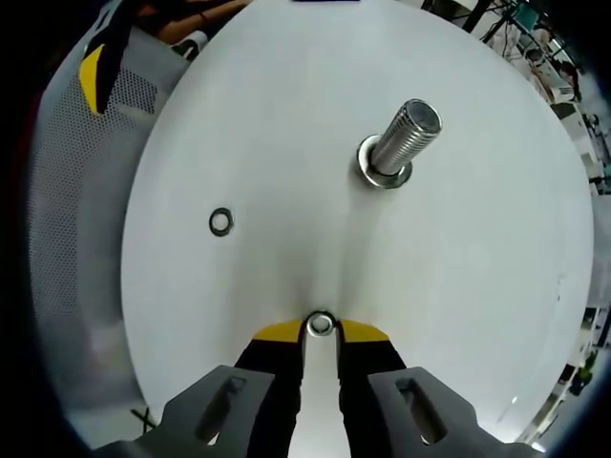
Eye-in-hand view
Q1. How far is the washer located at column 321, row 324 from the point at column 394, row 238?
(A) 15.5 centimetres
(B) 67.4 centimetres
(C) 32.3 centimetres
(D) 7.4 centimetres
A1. D

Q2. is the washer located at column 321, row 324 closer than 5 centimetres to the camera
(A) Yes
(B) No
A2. B

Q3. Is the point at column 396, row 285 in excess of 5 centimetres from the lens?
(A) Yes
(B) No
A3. A

